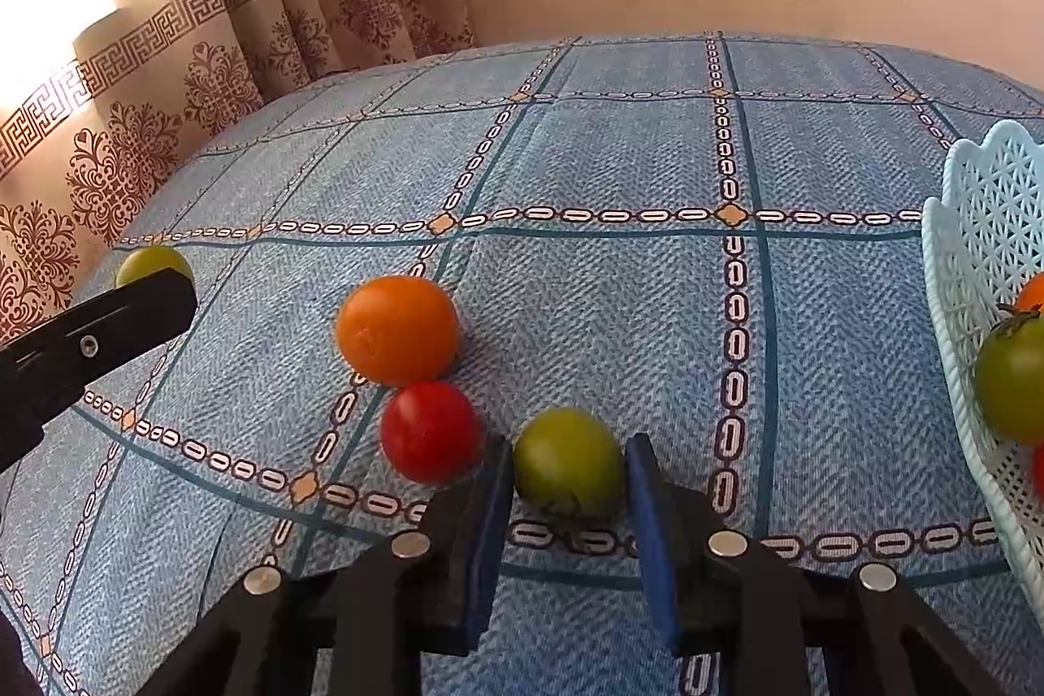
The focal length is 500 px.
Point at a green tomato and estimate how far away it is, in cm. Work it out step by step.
Pixel: (566, 455)
Endpoints: (569, 408), (569, 519)
Span in the image = 519 - 408 = 111 px
Physical span ≈ 2.7 cm
Depth = focal length × physical span / span in the image = 500 × 2.7 / 111 = 12.2 cm
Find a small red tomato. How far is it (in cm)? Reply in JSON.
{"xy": [431, 433], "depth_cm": 12.9}
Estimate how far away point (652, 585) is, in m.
0.079
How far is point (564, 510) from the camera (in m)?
0.114
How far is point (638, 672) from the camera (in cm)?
9.6
